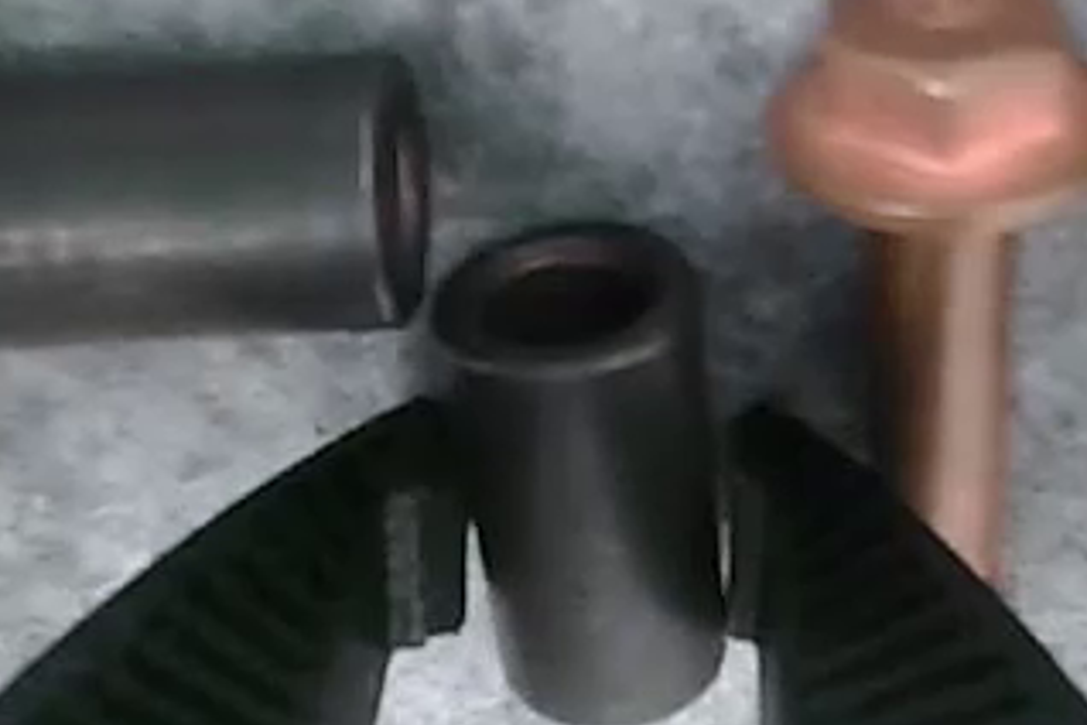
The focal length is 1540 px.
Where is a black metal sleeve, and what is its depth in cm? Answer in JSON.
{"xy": [579, 408], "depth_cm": 9.4}
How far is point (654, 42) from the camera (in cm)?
10.3
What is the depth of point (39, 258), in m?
0.094
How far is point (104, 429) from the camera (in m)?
0.122
